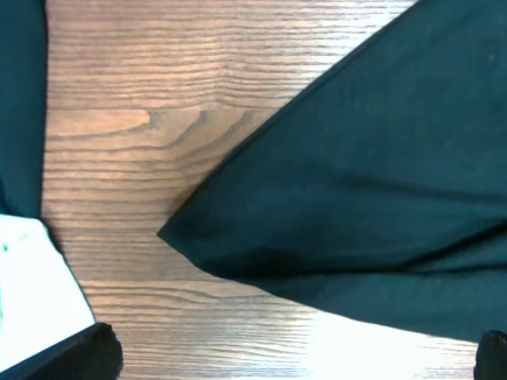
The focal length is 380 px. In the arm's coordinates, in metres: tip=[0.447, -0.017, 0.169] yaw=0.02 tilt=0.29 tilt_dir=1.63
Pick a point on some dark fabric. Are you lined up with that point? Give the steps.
Dark fabric: pixel (11, 19)
Going straight down, the gripper lands at: (299, 216)
Error right in the picture ~ -0.179 m
Error up in the picture ~ 0.124 m
Picture right, in the arm's axes = (cos(yaw), sin(yaw)) = (cos(0.02), sin(0.02)) = (1.000, 0.020)
Picture up, in the arm's axes = (-sin(yaw), cos(yaw)) = (-0.020, 1.000)
Move = error right * picture right + error up * picture up = -0.179 * (1.000, 0.020) + 0.124 * (-0.020, 1.000) = (-0.181, 0.120) m
New position = tip + move = (0.447, -0.017) + (-0.181, 0.120) = (0.266, 0.103) m
Length of the move = sqrt((-0.181)**2 + 0.120**2) = 0.217 m
Lined up (within 0.02 m)? 0.217 >= 0.02, so no
